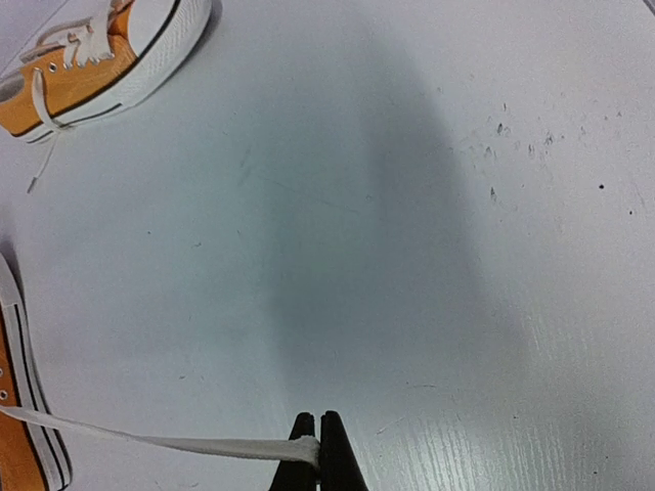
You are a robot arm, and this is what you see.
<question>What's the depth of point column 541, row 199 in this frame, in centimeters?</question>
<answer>14.2 cm</answer>
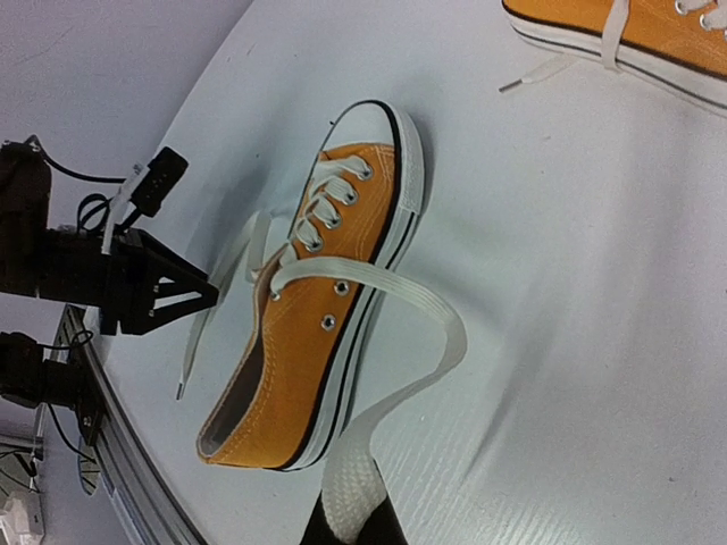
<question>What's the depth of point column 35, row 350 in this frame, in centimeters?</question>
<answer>39.3 cm</answer>
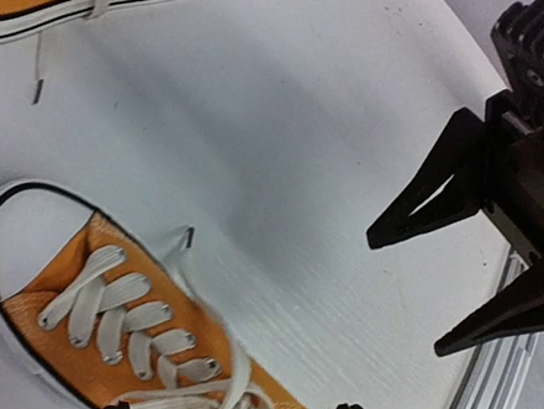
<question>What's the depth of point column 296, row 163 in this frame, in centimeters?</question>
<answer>31.0 cm</answer>
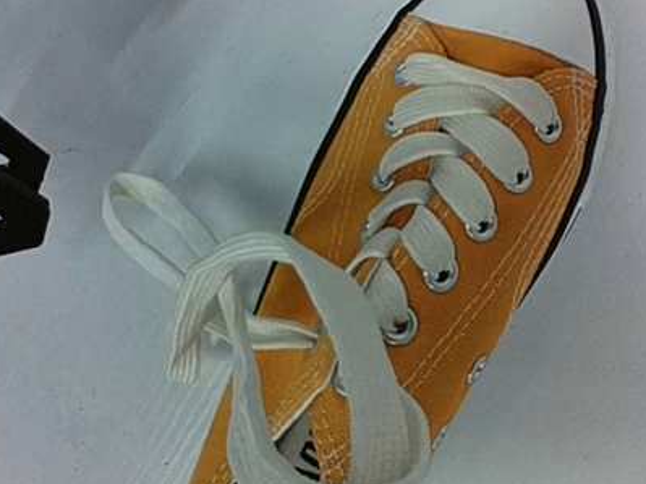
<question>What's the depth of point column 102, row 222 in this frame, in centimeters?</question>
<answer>23.5 cm</answer>
